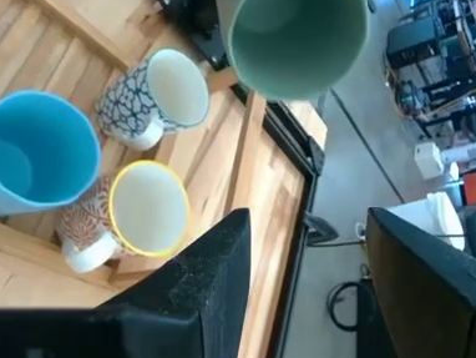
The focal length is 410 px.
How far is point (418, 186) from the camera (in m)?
4.968
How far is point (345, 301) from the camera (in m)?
2.841
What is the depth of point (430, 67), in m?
5.142
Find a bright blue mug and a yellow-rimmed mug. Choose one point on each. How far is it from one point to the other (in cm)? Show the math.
Bright blue mug: at (21, 162), depth ≈ 36.1 cm
Yellow-rimmed mug: at (126, 220), depth ≈ 33.1 cm
Offset across the image ≈ 11.5 cm
Depth offset = 36.1 − 33.1 = 3.0 cm
Straight-line distance = √(offset across the image² + depth offset²) = √(11.5² + 3.0²) = 11.9 cm
